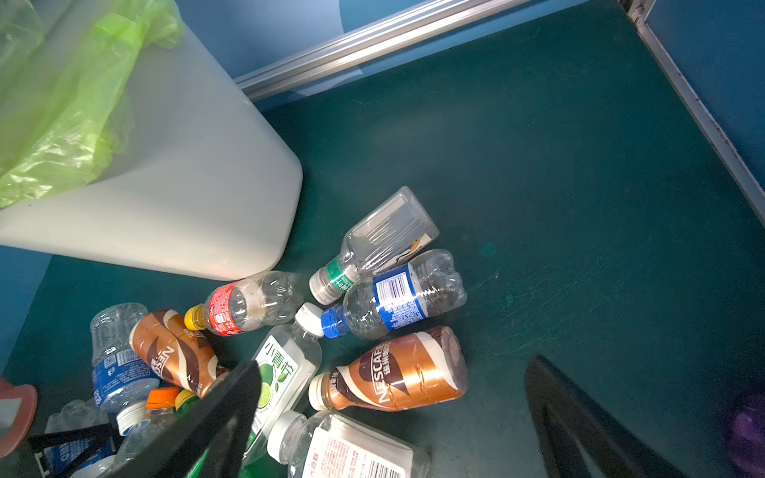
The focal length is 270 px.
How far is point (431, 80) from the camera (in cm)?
42.1
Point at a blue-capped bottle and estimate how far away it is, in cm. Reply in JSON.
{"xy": [418, 291], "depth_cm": 26.0}
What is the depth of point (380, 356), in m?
0.253
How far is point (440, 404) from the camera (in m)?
0.271
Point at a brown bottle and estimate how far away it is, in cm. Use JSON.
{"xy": [410, 372], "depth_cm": 23.4}
